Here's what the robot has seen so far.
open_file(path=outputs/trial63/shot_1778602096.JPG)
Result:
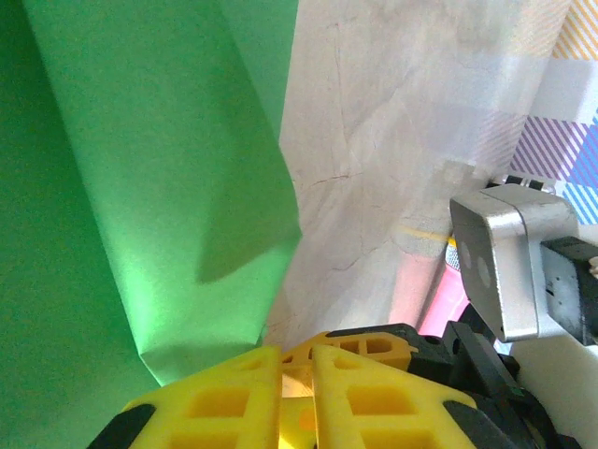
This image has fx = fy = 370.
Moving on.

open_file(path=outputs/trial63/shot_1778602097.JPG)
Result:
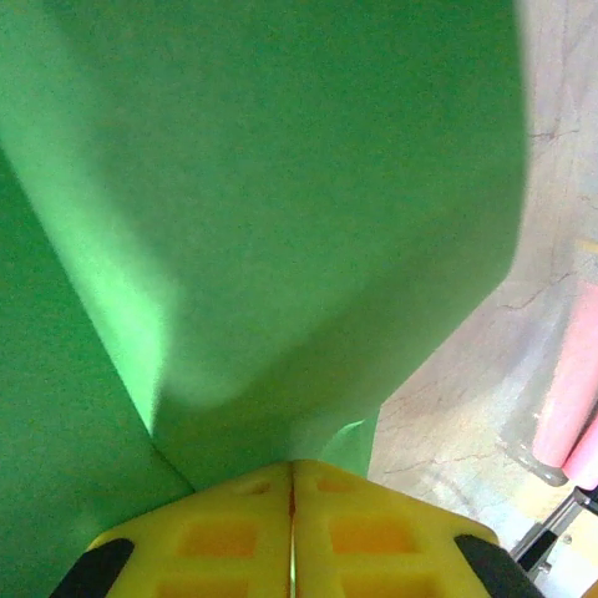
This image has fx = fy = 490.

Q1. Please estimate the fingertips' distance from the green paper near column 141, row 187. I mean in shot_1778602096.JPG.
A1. Approximately 56 millimetres.

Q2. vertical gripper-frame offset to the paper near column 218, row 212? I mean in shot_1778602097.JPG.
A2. Roughly 57 millimetres up.

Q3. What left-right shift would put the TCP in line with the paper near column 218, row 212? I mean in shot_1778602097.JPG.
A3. Just about 8 millimetres left.

